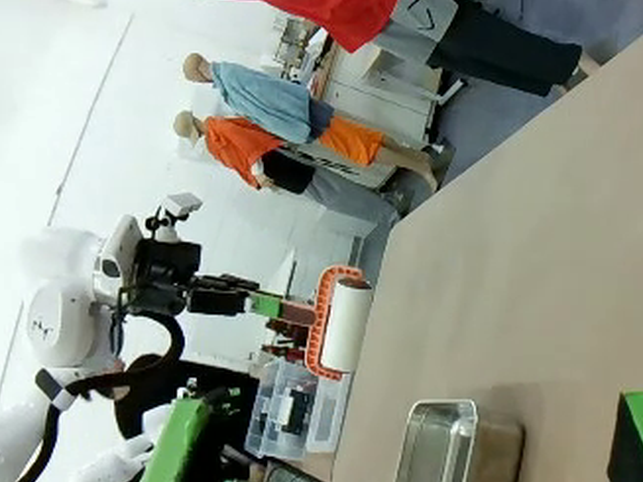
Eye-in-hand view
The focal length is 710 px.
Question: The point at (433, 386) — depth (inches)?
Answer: I'd estimate 34.5 inches.

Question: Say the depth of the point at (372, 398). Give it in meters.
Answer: It's about 1.127 meters away.

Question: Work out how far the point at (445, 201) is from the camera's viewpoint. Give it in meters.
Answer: Looks like 1.071 meters.

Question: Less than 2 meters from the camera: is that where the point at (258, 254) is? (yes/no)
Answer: no

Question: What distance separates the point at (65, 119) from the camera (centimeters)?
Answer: Looks like 372.3 centimeters.

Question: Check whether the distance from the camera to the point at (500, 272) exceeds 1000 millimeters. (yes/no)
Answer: no

